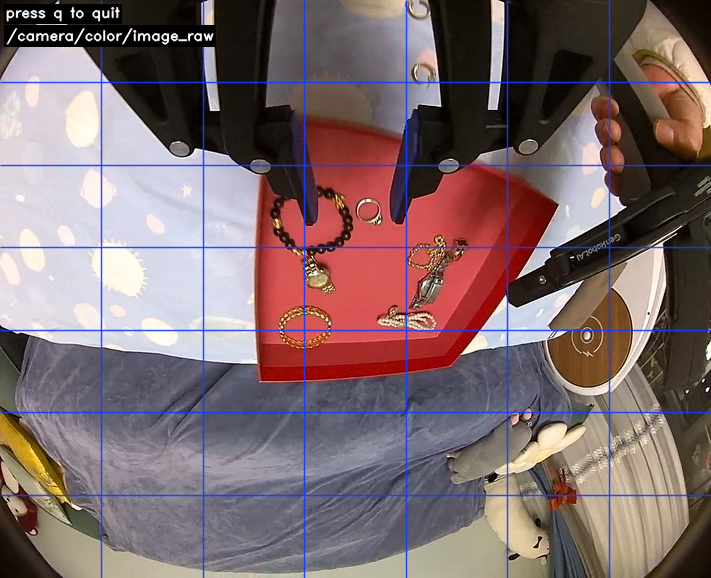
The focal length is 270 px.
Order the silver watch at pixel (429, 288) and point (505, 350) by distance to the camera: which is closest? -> The silver watch at pixel (429, 288)
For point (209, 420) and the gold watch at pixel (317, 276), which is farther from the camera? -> Point (209, 420)
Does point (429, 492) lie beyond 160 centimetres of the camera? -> Nope
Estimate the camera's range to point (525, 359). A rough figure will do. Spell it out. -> One hundred centimetres
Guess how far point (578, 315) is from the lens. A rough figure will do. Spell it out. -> Forty-four centimetres
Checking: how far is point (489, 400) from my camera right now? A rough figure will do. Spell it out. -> Eighty-five centimetres
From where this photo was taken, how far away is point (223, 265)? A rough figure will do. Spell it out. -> Twenty-two centimetres
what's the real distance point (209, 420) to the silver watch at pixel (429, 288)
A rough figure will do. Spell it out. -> Sixty-three centimetres
